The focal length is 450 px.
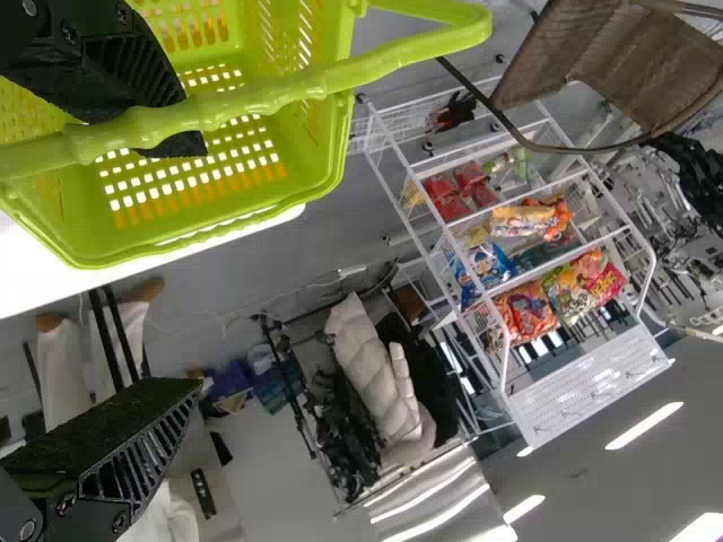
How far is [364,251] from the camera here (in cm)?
327.9

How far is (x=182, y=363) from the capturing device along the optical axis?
352.8 centimetres

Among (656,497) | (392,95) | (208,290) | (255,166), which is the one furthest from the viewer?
(656,497)

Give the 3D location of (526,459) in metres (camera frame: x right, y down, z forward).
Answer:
(2.603, 3.014, 6.894)

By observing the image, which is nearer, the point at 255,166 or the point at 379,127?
the point at 255,166

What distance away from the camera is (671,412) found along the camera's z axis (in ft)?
18.421

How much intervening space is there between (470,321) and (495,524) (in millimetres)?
2732

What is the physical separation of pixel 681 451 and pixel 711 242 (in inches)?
106.84

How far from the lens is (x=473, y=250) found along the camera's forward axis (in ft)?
5.612

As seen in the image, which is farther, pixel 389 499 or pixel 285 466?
pixel 285 466

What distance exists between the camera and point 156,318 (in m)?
2.726

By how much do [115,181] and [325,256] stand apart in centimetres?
264.8

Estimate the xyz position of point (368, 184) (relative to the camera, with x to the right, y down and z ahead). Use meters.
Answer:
(0.047, -0.464, 2.511)

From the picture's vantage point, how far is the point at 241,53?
480 mm

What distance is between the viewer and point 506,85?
1.417 m

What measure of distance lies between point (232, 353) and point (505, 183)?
9.223 ft

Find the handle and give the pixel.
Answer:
(226, 107)

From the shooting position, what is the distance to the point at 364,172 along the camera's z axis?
237.3cm
